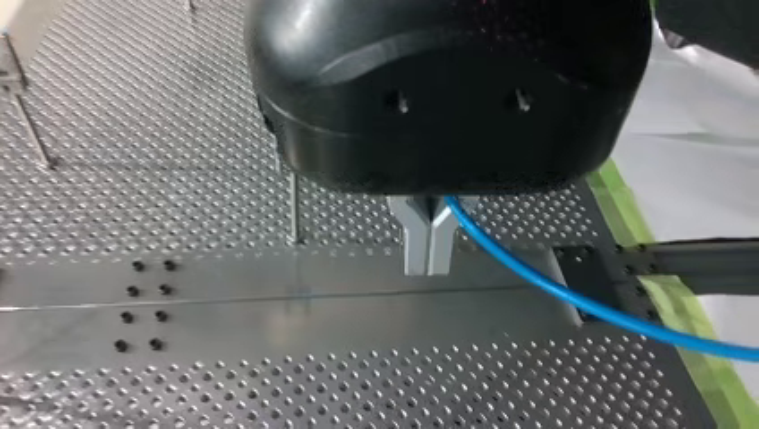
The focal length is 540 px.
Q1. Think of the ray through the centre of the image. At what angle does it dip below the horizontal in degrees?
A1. 48

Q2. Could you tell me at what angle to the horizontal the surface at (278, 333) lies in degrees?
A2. 0

